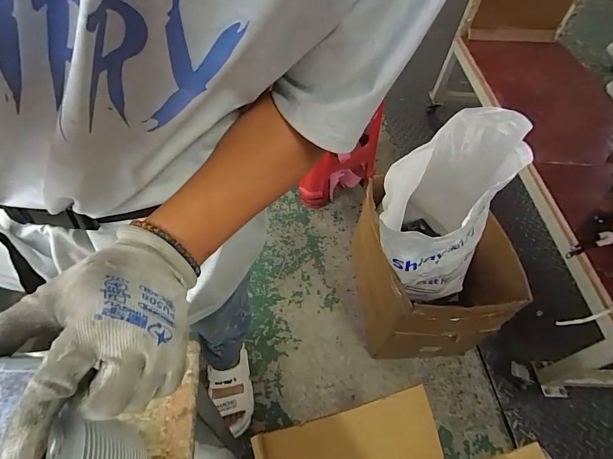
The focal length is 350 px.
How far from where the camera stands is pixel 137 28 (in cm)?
17.6

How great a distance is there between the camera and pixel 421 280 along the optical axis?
3.022 feet

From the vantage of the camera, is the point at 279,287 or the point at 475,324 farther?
the point at 279,287

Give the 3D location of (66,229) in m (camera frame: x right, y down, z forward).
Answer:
(-0.211, 0.000, 0.304)

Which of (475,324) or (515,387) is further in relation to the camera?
(515,387)

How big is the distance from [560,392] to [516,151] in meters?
0.794

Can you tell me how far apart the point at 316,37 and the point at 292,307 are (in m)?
1.095

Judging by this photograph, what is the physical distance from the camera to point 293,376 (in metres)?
1.121

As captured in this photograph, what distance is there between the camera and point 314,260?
1374 millimetres

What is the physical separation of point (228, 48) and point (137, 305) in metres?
0.162

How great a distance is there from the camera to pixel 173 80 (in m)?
0.206

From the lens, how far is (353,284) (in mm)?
1334

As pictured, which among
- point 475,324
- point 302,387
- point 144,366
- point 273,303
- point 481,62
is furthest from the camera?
point 481,62

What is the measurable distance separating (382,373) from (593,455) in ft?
2.187

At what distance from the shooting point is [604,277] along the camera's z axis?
0.871 metres

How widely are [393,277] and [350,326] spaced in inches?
15.74

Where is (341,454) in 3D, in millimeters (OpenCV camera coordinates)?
(50, 322, 507)

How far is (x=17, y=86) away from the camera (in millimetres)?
182

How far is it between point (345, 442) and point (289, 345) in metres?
0.680

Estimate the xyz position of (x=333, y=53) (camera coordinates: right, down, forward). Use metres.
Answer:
(0.020, -0.129, 0.254)

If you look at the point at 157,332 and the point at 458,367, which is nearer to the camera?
the point at 157,332

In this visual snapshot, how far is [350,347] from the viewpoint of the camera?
3.927ft

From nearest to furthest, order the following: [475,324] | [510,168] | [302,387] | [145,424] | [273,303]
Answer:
1. [145,424]
2. [510,168]
3. [475,324]
4. [302,387]
5. [273,303]
